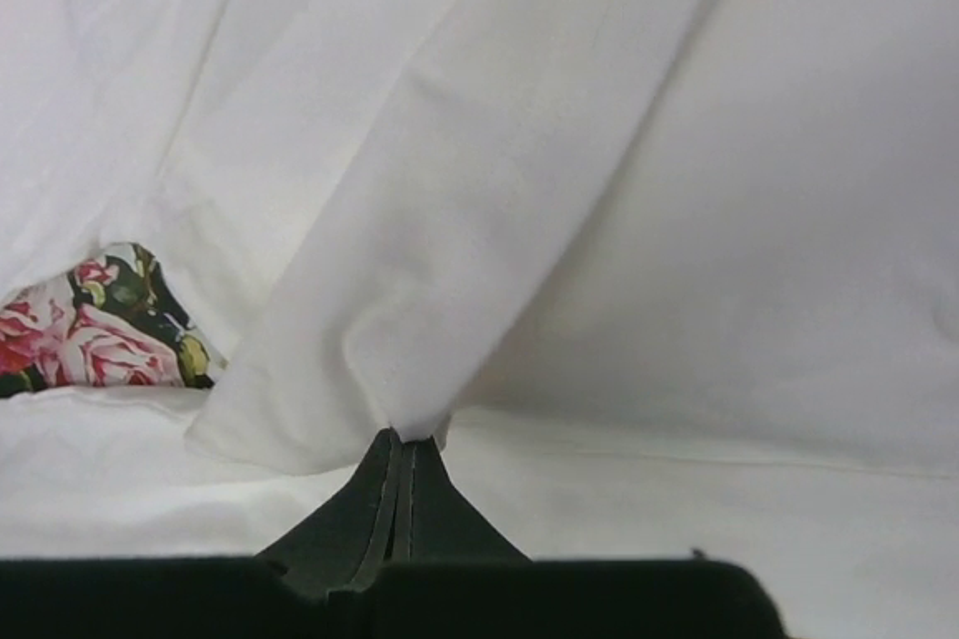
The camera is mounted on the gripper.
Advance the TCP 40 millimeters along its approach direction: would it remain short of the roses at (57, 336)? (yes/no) yes
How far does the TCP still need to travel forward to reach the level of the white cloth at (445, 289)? roughly 32 millimeters
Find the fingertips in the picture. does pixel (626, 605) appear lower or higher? lower
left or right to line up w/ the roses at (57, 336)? left
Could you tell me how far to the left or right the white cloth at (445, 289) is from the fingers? 9 millimeters right
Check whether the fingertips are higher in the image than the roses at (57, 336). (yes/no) no
